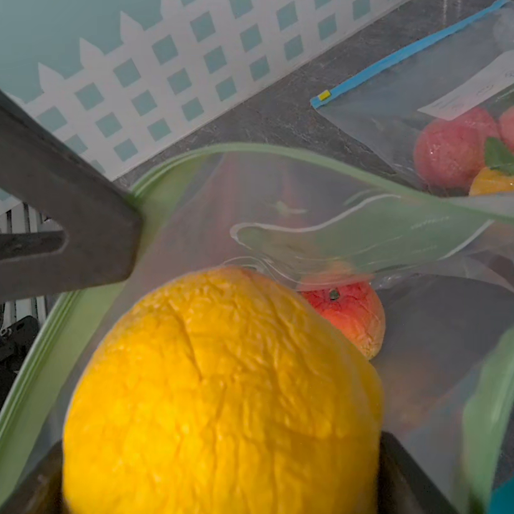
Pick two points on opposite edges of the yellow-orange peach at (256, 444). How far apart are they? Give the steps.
Real size ~ 6.2 cm
Edge pixels: (62, 444), (379, 444)
Size in the image = 379 - 62 = 317 px
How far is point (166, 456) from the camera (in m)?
0.071
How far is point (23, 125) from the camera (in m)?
0.085
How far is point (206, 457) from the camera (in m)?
0.070
